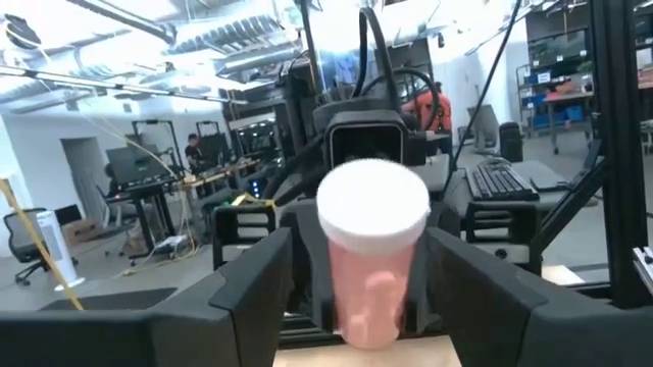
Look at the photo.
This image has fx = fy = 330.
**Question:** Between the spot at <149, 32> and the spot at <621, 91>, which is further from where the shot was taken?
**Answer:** The spot at <149, 32>

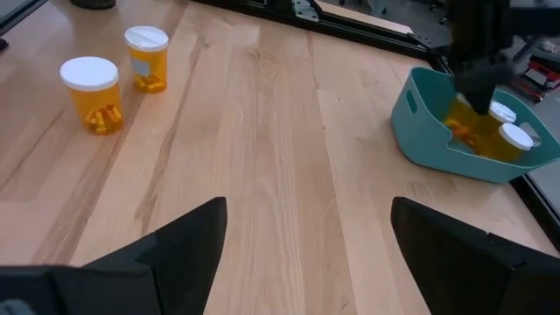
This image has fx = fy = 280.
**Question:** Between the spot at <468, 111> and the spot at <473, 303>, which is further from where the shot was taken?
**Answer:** The spot at <468, 111>

